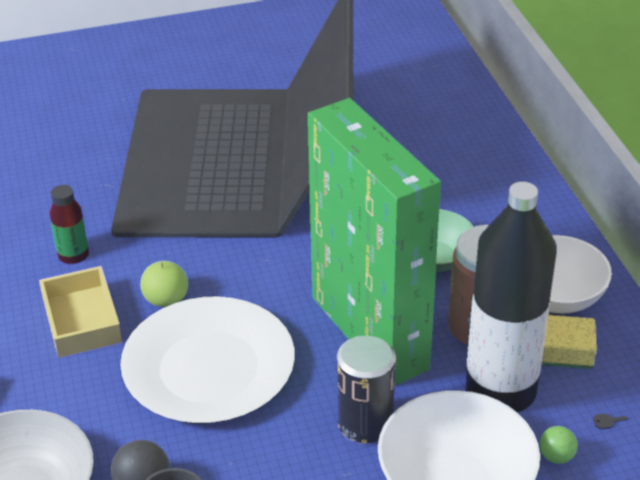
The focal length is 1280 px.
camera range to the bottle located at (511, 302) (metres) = 1.43
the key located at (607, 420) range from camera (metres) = 1.53
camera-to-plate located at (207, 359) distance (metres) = 1.62
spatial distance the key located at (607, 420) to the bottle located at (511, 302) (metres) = 0.22
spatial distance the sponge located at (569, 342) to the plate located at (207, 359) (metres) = 0.45
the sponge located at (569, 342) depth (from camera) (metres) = 1.59
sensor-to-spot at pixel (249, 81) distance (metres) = 2.10
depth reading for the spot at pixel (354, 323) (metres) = 1.61
